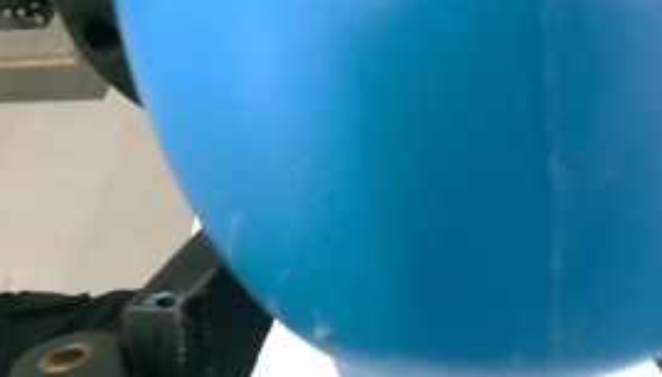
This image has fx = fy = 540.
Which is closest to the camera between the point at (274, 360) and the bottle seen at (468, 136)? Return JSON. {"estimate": "bottle seen at (468, 136)"}
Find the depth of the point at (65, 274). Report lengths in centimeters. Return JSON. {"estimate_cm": 119.3}
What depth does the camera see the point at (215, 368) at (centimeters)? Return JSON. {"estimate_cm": 7.6}
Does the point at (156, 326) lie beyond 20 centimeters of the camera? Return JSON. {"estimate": false}
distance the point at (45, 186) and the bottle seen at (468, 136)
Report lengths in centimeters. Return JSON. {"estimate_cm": 147.2}
